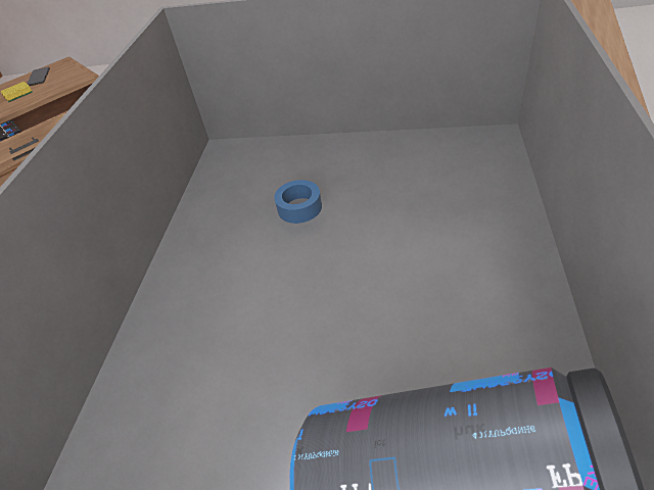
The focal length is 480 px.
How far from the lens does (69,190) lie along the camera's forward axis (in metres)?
0.37

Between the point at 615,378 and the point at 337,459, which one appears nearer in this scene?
the point at 337,459

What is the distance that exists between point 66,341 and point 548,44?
491mm

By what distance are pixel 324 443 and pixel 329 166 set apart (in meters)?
0.38

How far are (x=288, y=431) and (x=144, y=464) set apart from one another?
105 millimetres

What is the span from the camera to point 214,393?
37.7 cm

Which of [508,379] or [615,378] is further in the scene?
[615,378]

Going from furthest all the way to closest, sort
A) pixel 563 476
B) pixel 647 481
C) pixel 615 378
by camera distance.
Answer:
1. pixel 615 378
2. pixel 647 481
3. pixel 563 476

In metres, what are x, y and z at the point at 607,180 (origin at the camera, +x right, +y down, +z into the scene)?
(0.190, -0.044, 0.327)

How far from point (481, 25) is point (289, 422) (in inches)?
16.98

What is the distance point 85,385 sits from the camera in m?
0.39

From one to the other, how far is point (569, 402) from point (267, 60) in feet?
1.57

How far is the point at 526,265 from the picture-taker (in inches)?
16.81

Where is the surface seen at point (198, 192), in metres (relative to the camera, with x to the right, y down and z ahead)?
(-0.149, -0.061, 0.562)

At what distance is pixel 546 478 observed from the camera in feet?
0.62

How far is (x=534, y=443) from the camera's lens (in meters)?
0.20

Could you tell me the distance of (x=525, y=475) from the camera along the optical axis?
7.57 inches

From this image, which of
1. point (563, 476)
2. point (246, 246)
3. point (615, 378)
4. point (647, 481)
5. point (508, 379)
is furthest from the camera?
point (246, 246)

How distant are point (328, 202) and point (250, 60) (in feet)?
0.63

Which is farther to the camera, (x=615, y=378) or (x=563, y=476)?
(x=615, y=378)

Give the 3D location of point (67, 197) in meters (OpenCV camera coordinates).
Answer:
(-0.198, -0.036, 0.369)

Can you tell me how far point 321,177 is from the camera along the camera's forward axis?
1.816 feet

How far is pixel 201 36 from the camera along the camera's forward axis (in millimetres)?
540
